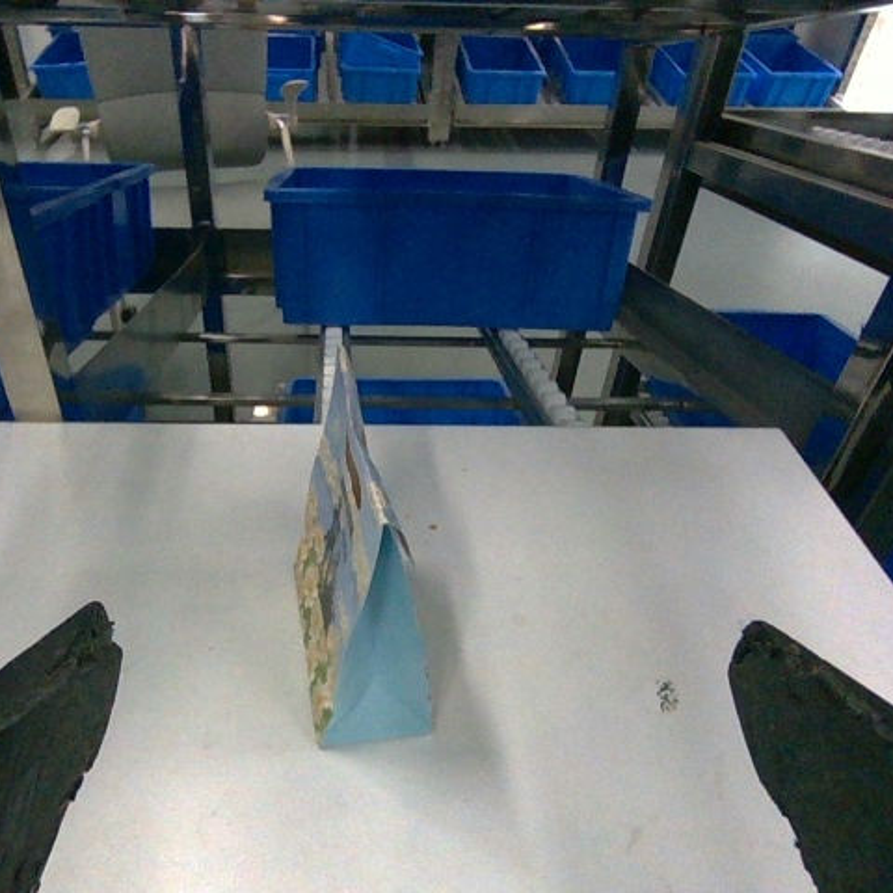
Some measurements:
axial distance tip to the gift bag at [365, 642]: 15.5 centimetres
